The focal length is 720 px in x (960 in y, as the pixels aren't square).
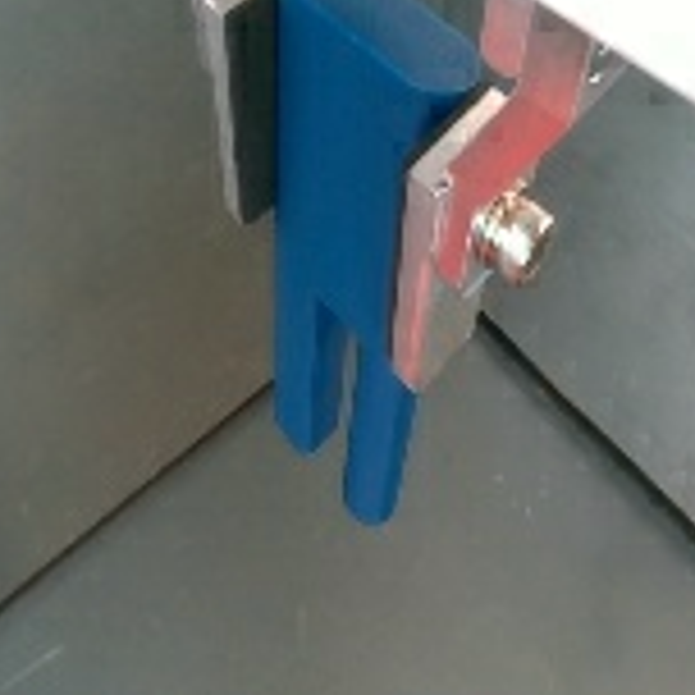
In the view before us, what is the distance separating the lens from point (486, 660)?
333mm

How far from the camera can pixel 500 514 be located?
0.374m

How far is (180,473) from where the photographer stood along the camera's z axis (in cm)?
36.6

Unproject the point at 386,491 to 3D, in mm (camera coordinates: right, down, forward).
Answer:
(10, 28, 182)

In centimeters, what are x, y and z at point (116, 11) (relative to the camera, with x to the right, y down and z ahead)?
(-11.0, -12.0, 33.8)

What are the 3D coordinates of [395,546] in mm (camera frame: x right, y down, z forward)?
(24, 75, 358)

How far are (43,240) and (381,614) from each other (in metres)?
0.206

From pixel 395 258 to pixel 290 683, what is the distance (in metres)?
0.228

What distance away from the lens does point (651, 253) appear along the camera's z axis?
390 mm

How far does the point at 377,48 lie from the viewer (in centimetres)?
12.0

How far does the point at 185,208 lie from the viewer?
1.181ft

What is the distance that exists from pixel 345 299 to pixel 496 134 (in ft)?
0.164

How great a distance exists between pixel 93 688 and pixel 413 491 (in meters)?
0.173

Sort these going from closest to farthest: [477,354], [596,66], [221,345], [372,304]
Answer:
[596,66], [372,304], [221,345], [477,354]

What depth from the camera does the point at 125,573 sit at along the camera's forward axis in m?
0.336

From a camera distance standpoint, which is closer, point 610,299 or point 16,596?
point 16,596

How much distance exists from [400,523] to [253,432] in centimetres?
8.6

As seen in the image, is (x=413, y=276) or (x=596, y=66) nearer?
(x=596, y=66)

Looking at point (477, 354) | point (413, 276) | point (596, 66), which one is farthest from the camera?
point (477, 354)

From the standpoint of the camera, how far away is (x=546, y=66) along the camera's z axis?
0.336ft

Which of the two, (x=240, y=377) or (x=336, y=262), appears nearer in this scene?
(x=336, y=262)

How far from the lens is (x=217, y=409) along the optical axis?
0.374 m

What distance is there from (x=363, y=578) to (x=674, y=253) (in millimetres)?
207
